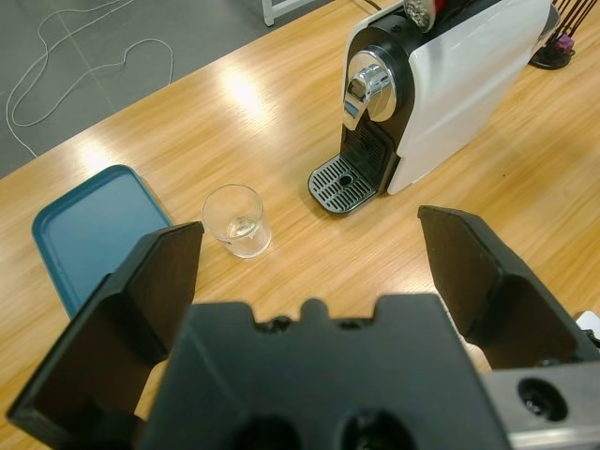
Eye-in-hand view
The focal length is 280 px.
The estimated width of the round metal drip grille at (336,185) is 3.1 inches.
Going straight from the round metal drip grille at (336,185) to the white coffee machine at (424,89) covers 7.0 inches.
